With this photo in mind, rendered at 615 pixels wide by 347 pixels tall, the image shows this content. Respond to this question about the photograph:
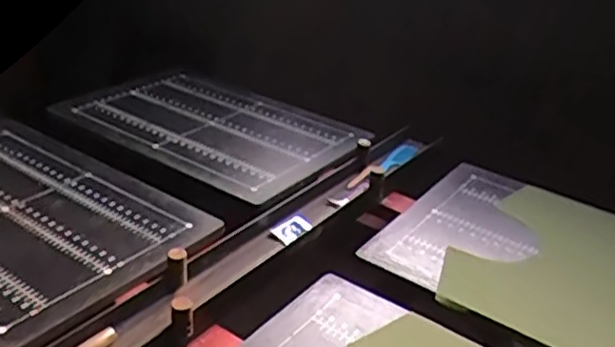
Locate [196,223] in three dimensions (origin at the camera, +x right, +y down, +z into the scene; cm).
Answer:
(-17.1, 7.7, 101.1)

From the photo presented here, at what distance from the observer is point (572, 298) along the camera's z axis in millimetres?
965

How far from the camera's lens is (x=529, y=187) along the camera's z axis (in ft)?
3.730

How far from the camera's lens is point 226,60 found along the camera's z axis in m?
1.725

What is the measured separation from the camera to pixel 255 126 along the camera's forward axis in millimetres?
1343

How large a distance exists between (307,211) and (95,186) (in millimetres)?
355

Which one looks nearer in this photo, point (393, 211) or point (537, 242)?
point (537, 242)

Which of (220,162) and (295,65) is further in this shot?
(295,65)

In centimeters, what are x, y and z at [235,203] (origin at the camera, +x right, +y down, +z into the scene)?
(-11.7, 4.9, 106.8)

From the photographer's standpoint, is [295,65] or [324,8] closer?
[324,8]

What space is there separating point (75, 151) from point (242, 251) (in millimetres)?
445

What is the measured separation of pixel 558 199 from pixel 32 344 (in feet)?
2.733

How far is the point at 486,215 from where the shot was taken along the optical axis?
3.594 ft

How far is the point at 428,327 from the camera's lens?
839 millimetres

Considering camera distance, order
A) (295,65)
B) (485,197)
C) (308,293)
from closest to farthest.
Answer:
(308,293) < (485,197) < (295,65)

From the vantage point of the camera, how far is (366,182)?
1.105 metres

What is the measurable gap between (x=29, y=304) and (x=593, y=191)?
846mm

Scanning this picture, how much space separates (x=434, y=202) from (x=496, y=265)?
17.0 centimetres

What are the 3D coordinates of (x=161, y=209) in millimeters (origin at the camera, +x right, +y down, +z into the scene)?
(-232, 57, 1041)

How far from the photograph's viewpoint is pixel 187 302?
781 mm

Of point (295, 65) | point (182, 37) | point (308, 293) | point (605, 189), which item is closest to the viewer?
point (308, 293)

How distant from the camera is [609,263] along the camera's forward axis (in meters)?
0.983

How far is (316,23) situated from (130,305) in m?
0.821
